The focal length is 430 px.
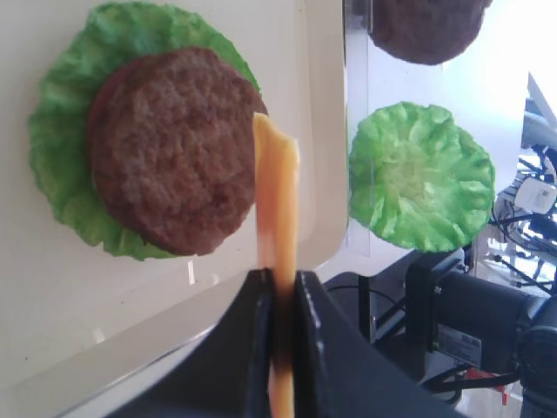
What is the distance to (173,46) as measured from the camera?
0.20 metres

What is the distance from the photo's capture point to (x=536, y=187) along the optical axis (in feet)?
3.50

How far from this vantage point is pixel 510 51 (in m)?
0.55

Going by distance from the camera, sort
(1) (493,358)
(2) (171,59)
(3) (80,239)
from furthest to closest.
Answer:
(1) (493,358) > (3) (80,239) > (2) (171,59)

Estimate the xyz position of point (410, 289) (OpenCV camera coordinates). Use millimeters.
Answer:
(150, 114, 494)

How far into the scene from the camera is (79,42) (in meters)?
0.17

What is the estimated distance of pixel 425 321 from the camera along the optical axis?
49.2 cm

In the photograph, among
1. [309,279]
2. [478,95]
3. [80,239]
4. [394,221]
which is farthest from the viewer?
[478,95]

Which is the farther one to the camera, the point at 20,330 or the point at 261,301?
the point at 20,330

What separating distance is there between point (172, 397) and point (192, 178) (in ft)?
0.46

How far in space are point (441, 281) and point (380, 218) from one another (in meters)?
0.18

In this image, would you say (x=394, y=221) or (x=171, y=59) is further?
(x=394, y=221)

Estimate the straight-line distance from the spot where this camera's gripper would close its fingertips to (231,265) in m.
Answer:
0.16

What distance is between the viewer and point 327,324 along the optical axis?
0.285 ft

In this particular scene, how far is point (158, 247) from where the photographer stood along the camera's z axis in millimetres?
193

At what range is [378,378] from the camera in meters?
0.07

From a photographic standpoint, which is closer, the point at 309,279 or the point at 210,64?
the point at 309,279

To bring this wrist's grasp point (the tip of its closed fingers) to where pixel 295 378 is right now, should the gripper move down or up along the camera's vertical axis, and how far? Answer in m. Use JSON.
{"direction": "down", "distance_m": 0.018}

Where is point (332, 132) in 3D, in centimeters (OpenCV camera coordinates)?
(3.7, -4.0, 29.9)

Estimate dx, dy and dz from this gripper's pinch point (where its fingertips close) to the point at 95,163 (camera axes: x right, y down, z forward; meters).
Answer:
(-0.073, -0.038, 0.047)

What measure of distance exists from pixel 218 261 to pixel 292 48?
146 millimetres

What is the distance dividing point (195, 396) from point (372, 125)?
0.29 m

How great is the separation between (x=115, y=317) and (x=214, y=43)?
15.0 cm

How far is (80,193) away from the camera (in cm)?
18.0

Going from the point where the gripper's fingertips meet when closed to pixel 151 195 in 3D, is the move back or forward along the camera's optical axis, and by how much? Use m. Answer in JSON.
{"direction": "forward", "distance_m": 0.058}

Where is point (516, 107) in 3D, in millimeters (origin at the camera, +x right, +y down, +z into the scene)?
(327, -114, 594)

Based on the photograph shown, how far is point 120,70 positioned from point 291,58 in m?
0.13
